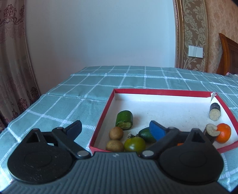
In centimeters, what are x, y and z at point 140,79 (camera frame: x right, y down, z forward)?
(10.3, -6.4, 45.3)

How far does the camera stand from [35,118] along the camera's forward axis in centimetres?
26.1

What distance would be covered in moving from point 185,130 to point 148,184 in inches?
8.21

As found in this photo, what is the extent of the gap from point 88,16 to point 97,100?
69.0 centimetres

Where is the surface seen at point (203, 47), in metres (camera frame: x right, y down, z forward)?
(0.755, -0.403, 0.675)

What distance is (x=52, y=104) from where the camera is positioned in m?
0.32

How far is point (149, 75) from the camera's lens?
482mm

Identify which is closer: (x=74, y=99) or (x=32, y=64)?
(x=74, y=99)

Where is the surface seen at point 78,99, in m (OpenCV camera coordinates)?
(-0.119, 0.014, 0.338)

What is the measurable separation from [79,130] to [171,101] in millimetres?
254

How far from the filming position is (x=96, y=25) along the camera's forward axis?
2.273 feet

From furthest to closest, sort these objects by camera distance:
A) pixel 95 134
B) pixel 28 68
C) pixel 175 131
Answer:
pixel 28 68 > pixel 95 134 > pixel 175 131

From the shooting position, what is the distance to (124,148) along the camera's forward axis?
0.16m

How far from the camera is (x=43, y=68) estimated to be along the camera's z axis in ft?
2.67

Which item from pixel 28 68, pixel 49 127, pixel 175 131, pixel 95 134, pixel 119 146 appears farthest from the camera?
pixel 28 68

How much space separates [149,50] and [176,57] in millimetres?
212

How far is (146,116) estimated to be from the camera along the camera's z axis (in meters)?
0.24

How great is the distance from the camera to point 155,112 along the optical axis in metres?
0.26

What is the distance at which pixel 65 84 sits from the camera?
47.3 centimetres

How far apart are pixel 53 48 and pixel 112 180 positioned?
0.97 meters

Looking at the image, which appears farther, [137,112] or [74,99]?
[74,99]

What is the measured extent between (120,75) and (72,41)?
1.746 ft

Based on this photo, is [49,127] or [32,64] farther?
[32,64]
